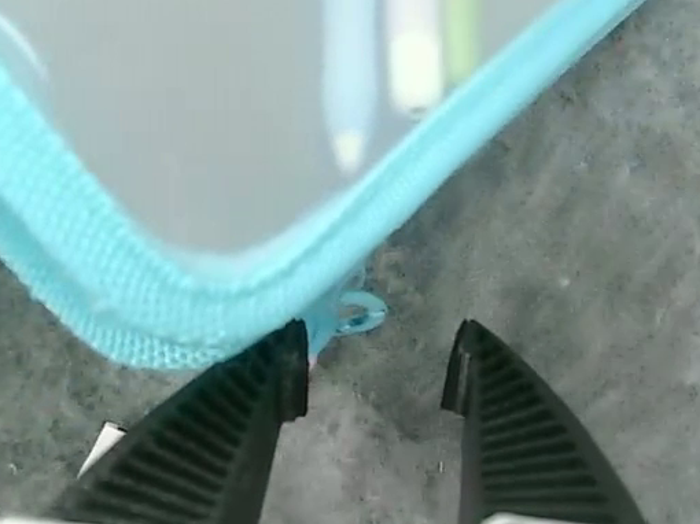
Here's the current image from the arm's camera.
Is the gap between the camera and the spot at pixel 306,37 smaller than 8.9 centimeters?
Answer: no
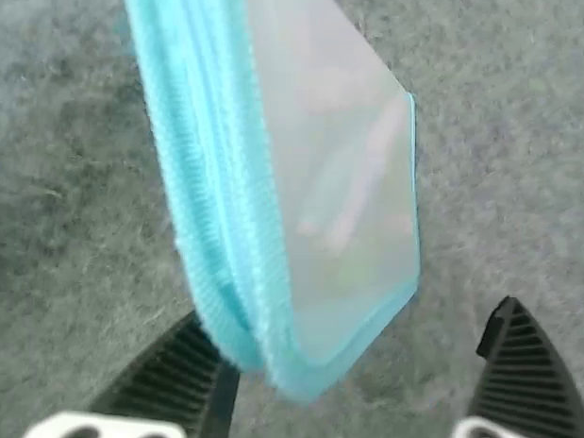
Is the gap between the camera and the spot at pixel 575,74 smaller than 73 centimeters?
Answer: yes
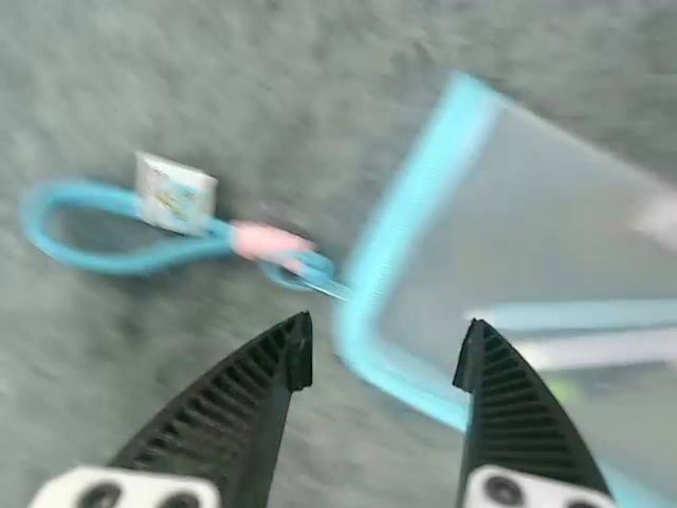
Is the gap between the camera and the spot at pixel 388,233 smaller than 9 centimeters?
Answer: no
